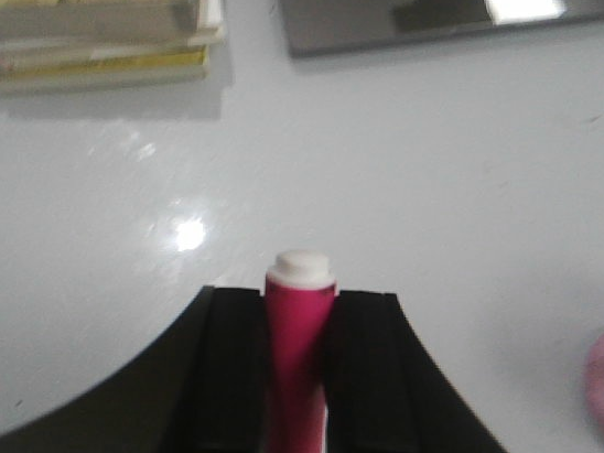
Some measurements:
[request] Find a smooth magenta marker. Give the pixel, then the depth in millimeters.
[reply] (295, 377), 111 mm
